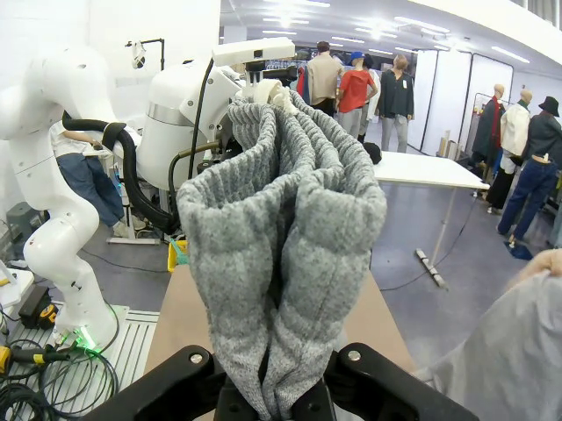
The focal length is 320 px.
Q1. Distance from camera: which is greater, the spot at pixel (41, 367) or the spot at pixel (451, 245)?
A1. The spot at pixel (451, 245).

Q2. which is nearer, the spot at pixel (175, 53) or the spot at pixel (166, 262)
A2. The spot at pixel (166, 262).

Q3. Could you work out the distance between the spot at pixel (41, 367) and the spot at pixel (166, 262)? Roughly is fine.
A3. 1.7 m.

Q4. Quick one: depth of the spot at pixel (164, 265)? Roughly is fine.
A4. 2.3 m.

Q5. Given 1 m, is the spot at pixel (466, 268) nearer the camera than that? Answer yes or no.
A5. No.

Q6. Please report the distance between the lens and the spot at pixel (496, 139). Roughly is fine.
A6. 3.3 m.

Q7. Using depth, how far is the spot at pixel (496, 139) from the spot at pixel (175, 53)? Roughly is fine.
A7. 4.1 m.

